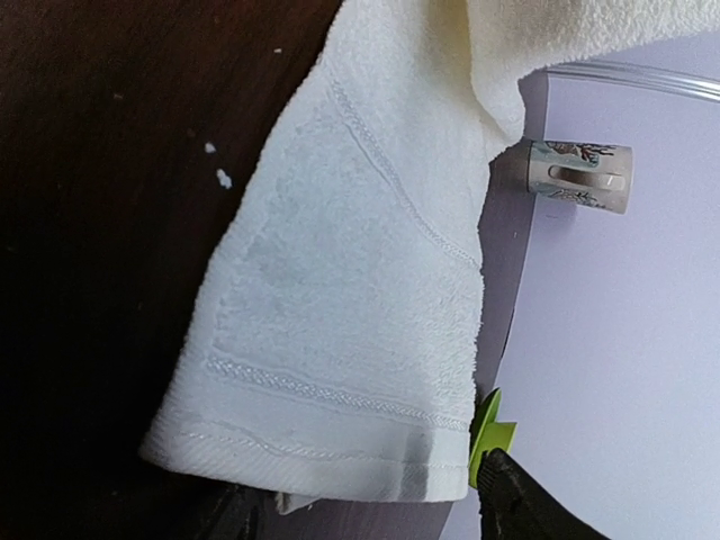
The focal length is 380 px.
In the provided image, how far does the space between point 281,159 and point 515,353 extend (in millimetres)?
569

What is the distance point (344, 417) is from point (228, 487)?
1.56 inches

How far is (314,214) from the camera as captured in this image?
95 mm

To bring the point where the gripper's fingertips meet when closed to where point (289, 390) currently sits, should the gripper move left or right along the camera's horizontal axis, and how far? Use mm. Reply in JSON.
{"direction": "left", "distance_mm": 20}

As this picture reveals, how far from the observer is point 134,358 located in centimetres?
6.1

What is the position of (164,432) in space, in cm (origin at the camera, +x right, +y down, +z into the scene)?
(-4.0, 3.3, 6.5)

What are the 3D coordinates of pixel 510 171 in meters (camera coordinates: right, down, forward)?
(0.138, -0.092, 0.339)

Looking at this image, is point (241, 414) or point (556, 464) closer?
point (241, 414)

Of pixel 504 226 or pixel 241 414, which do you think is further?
pixel 504 226

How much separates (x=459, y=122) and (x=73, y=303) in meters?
0.163

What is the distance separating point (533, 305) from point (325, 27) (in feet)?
1.869

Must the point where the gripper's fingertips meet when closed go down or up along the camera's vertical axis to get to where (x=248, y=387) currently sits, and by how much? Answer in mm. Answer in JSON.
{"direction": "up", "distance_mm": 27}

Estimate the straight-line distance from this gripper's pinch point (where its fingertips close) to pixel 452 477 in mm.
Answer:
52

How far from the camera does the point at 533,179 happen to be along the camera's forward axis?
0.458 m

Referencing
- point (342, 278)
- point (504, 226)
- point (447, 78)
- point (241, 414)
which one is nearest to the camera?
point (241, 414)

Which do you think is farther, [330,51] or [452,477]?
[452,477]

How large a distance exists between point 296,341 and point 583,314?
0.568 metres

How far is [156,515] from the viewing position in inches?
2.62

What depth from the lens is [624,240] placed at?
0.520 m

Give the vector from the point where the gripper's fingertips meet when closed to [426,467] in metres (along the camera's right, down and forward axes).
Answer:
(0.019, 0.014, 0.025)

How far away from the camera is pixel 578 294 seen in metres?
0.540

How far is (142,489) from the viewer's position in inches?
2.49

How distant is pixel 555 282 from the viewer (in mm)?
560

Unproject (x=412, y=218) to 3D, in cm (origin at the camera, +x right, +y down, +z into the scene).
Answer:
(1.6, -1.7, 13.2)

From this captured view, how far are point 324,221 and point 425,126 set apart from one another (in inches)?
2.59

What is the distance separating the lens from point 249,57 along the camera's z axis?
70mm

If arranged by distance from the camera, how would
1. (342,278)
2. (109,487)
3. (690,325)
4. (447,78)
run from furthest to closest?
(690,325) → (447,78) → (342,278) → (109,487)
